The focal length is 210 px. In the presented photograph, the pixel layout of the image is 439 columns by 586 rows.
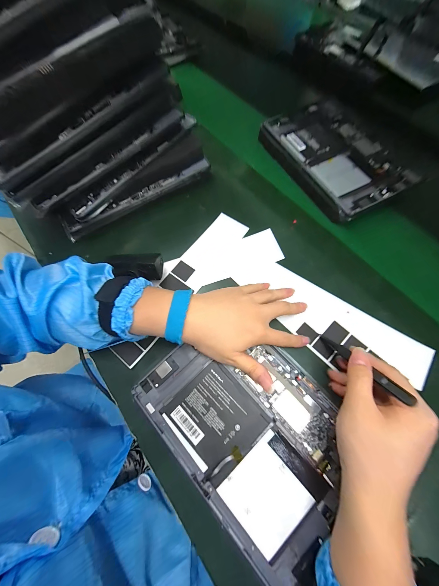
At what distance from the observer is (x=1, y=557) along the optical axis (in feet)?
0.47

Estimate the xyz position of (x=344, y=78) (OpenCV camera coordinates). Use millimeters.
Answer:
(311, -535, 535)

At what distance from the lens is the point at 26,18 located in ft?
0.59

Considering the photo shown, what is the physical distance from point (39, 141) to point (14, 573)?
1.241 ft

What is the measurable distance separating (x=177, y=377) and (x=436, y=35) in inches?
40.26

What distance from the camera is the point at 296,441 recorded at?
23.9 cm

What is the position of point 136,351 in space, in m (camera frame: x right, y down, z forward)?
(-0.112, 0.080, 0.290)

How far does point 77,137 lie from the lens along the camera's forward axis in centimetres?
25.7

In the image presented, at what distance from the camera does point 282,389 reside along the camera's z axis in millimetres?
255

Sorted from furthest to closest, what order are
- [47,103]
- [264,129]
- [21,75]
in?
[264,129]
[47,103]
[21,75]

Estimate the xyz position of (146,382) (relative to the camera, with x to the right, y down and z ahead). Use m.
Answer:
(-0.091, 0.111, 0.264)

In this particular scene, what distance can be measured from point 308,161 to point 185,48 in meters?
0.48

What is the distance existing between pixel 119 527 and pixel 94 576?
0.192 feet

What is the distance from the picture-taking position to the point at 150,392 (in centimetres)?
26.2

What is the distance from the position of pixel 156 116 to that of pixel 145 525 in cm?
53.4

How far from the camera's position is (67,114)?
0.788ft

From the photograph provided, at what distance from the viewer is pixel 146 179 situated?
13.60 inches

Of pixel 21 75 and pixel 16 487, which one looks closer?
pixel 16 487

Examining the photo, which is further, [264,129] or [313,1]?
[313,1]

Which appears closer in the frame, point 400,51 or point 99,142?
point 99,142

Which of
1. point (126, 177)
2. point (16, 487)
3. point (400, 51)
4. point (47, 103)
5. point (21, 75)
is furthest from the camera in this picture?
point (400, 51)

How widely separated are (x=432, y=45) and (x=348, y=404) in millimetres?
946

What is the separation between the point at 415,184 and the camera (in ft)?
1.15
